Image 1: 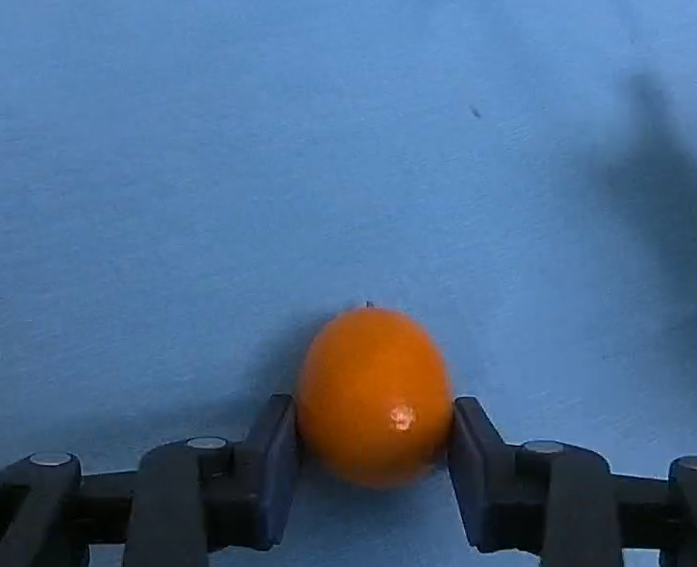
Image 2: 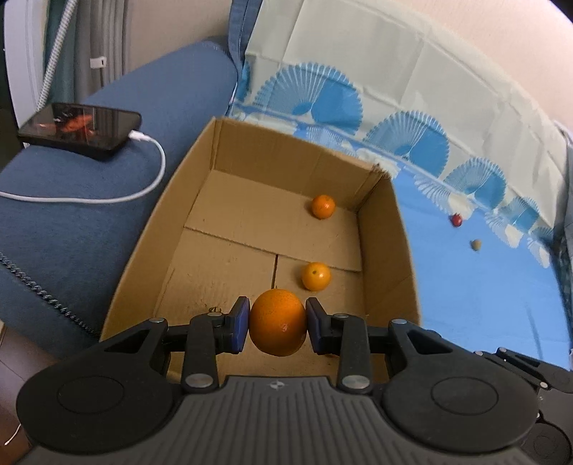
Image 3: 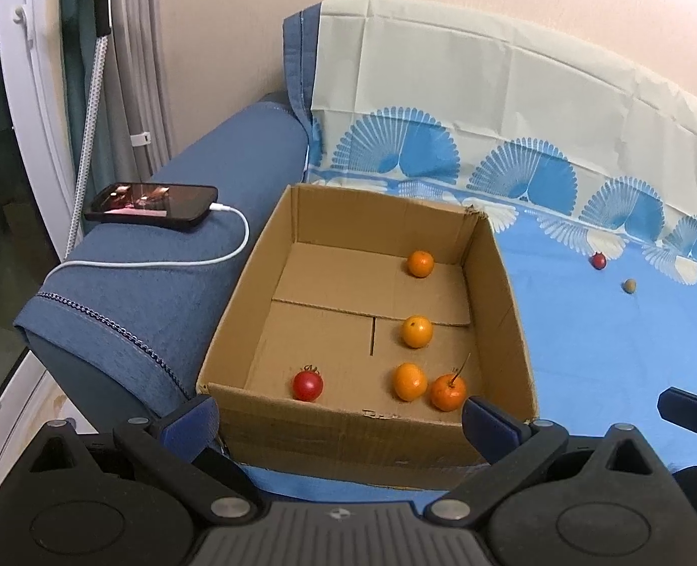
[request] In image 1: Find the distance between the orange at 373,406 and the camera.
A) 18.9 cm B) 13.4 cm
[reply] B
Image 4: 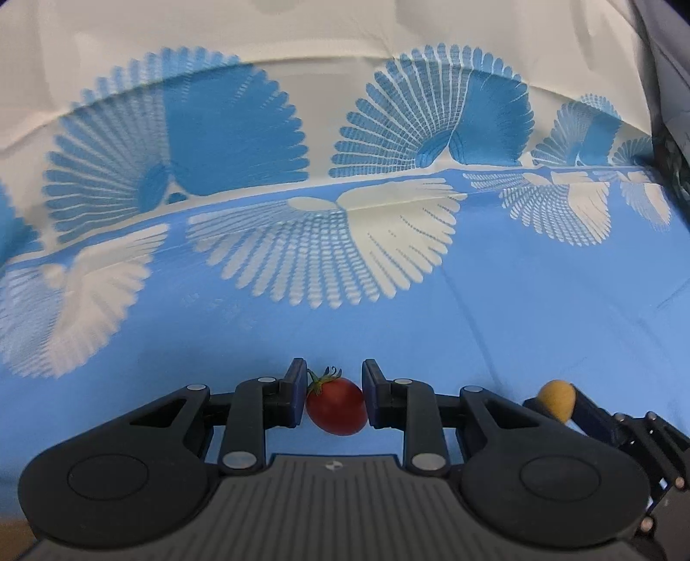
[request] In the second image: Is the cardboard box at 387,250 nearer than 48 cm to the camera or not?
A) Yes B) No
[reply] A
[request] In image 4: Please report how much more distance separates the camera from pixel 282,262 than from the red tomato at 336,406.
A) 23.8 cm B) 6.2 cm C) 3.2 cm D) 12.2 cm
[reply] D
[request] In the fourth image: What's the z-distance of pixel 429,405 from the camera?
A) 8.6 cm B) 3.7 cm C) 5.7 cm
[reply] A
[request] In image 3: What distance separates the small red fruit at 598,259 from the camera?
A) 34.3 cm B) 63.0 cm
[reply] B
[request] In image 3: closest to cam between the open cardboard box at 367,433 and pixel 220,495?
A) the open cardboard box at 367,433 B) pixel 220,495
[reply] B
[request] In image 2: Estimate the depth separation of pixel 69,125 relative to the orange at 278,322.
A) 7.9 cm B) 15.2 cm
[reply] A
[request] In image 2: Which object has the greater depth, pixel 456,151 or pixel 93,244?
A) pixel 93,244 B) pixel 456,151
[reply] B
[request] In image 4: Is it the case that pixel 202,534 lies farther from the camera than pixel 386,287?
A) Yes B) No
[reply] B
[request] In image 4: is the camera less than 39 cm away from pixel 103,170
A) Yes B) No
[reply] A
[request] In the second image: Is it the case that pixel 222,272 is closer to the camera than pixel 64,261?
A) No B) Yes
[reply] A
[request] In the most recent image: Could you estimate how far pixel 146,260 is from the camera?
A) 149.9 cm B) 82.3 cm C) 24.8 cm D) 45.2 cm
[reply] C
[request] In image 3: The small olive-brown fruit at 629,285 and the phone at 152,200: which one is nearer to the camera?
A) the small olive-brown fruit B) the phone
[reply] B
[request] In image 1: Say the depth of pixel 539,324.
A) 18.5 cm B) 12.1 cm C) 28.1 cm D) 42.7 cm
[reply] A
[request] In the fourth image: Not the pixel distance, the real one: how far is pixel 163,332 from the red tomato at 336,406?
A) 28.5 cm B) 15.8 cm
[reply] B
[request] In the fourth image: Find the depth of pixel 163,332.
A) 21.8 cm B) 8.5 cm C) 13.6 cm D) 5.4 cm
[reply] A
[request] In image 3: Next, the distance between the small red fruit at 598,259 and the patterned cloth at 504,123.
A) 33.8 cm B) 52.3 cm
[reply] A
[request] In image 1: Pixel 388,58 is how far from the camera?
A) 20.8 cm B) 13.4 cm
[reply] A
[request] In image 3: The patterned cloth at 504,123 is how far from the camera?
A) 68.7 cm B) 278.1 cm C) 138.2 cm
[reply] A
